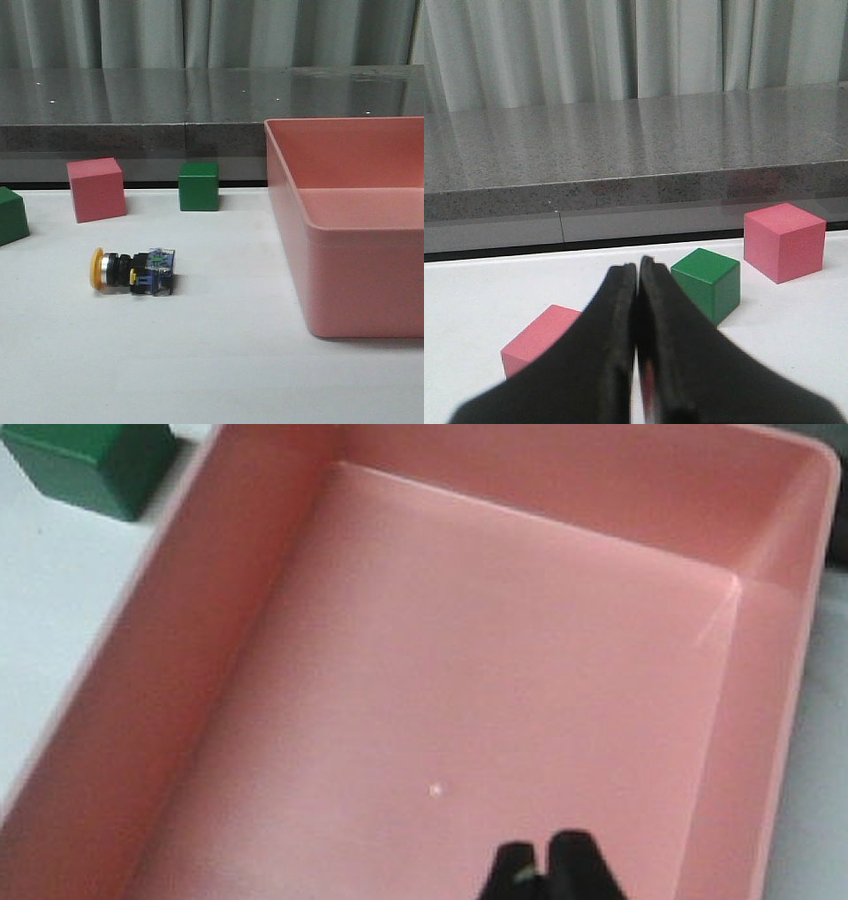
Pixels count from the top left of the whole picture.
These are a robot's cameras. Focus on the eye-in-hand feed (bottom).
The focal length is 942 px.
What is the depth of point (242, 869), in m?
0.390
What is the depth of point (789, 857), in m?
0.421
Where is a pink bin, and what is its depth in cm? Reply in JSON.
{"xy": [775, 695], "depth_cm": 35.6}
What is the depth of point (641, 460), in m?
0.417
